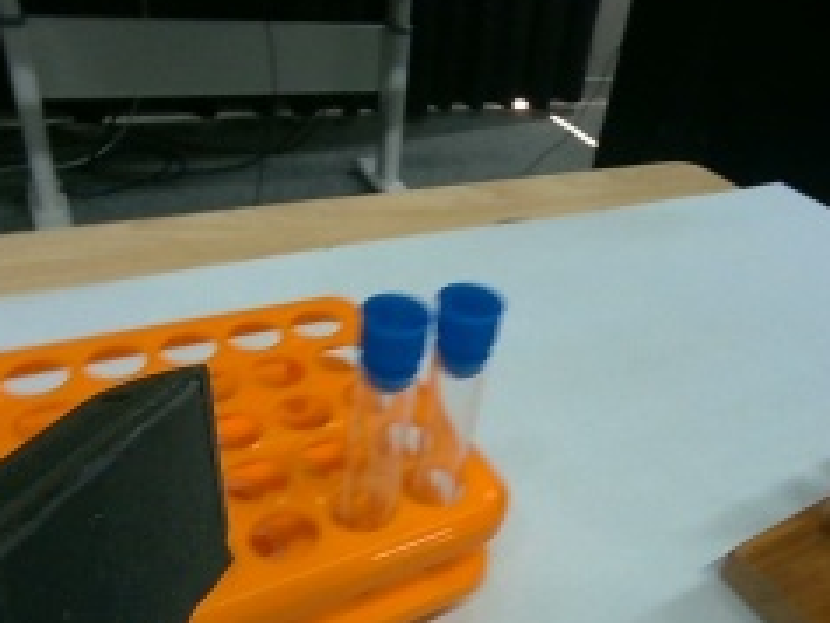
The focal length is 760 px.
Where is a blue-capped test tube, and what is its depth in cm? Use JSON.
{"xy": [474, 306], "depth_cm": 18.5}
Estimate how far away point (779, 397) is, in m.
0.382
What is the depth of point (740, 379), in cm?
38.9
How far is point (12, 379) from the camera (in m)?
0.251
